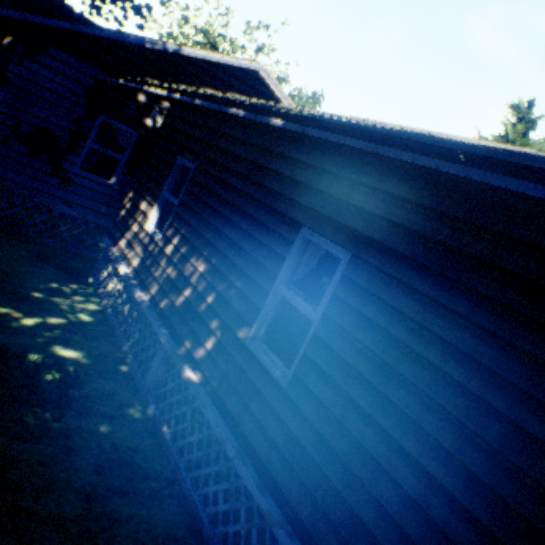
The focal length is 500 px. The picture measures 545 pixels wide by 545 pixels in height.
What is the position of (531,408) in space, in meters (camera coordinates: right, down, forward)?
(1.76, 0.92, 3.31)

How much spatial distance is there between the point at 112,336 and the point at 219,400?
4.24 meters

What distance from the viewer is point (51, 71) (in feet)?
39.8

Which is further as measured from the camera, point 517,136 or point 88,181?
point 517,136

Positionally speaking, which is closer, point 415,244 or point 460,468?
point 460,468

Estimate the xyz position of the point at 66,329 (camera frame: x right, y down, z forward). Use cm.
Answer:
(-354, 97, 939)

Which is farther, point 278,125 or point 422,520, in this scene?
point 278,125

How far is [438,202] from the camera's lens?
14.6 feet

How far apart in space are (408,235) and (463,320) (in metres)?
1.06

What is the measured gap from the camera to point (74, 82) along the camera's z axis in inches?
489

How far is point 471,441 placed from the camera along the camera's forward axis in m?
3.61

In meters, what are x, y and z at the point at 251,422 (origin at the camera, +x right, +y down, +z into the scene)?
(-0.21, 1.65, 5.78)

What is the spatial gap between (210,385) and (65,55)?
940cm

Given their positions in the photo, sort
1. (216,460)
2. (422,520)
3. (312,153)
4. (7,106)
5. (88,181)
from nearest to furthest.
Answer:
(422,520), (312,153), (216,460), (7,106), (88,181)

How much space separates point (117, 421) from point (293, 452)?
10.7 feet

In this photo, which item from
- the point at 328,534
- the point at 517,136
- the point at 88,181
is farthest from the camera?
the point at 517,136

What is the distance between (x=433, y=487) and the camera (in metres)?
3.76

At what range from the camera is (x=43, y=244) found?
13.5m

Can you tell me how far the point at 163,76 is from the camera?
1319cm

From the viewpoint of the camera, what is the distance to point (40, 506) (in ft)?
17.8

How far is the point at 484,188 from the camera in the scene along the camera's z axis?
2.79m

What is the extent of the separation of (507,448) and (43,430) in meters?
5.39

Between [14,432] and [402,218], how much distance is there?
16.5 feet
